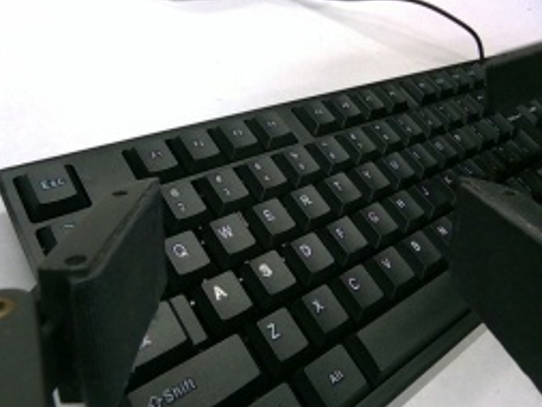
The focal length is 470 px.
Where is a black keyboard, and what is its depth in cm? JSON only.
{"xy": [313, 311], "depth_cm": 15.5}
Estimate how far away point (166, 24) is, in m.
0.27
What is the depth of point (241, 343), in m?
0.14
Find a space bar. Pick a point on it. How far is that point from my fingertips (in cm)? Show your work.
Where the fingertips would meet: pixel (311, 206), depth ≈ 11.4 cm
Space bar: pixel (403, 330), depth ≈ 16.3 cm
Ahead = object depth - fingertip depth = 16.3 - 11.4 = 4.9 cm
Right of the fingertips ≈ 3.7 cm
Down from the fingertips ≈ 4.7 cm
Distance = √(ahead² + right² + down²) = √(4.9² + 3.7² + 4.7²) = 7.7 cm
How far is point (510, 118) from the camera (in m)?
0.29
